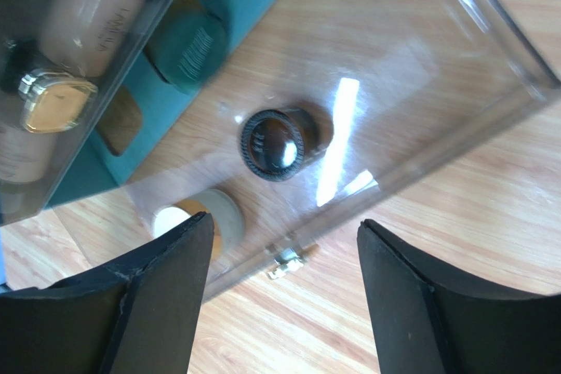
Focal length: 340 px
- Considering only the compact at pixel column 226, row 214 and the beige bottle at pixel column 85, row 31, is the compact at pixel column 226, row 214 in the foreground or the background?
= the background
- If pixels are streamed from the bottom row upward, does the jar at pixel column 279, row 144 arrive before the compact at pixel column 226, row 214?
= no
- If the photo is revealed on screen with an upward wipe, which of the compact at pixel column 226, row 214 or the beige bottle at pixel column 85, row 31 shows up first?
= the compact
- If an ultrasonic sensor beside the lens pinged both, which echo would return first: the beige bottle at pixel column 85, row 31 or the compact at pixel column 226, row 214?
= the beige bottle
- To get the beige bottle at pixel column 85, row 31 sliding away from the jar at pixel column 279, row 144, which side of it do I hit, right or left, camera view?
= right
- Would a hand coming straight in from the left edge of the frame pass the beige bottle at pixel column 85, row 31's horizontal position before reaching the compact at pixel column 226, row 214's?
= yes
